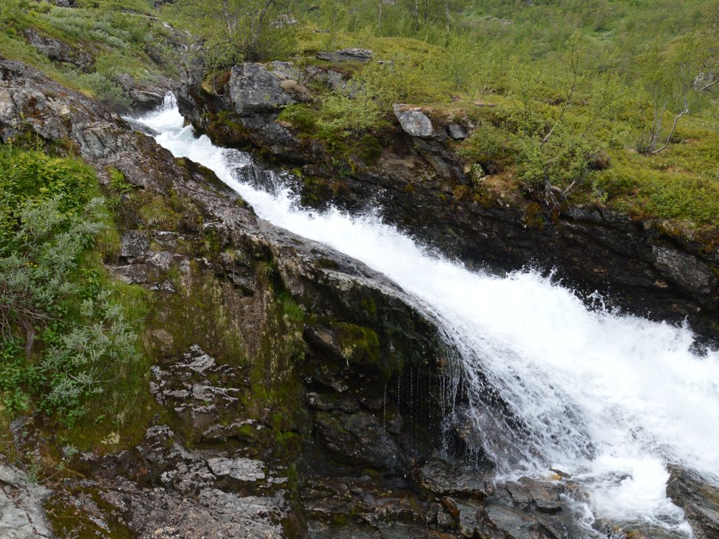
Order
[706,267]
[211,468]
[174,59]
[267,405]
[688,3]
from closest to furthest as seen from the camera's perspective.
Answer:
1. [211,468]
2. [267,405]
3. [706,267]
4. [174,59]
5. [688,3]

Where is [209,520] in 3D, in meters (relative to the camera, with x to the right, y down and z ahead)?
(-2.24, 3.73, 5.82)

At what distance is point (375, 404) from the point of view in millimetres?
9199

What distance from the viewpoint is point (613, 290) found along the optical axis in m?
14.4

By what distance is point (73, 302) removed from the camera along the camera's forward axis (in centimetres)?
705

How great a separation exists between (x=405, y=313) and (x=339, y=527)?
4.77 m

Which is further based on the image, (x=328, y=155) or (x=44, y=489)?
(x=328, y=155)

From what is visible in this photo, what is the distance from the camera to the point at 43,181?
878 cm

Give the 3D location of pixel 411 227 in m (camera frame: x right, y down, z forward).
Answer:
(2.15, -1.74, 16.60)

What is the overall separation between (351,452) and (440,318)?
449cm

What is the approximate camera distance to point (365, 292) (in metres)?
9.66

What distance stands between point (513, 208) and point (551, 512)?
414 inches

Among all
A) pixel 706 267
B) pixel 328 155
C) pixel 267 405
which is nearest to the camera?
pixel 267 405

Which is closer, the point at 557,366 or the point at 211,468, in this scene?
the point at 211,468

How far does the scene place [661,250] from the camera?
13536 mm

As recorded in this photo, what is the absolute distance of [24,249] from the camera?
7086 mm

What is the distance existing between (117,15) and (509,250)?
48.5 metres

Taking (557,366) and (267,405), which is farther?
(557,366)

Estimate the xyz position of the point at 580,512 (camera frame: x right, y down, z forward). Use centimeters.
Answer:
(461, 508, 836)

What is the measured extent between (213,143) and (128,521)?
18330 mm

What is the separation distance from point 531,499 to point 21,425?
367 inches

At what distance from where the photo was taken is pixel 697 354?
13.0m

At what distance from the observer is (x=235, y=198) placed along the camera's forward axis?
13.9 meters
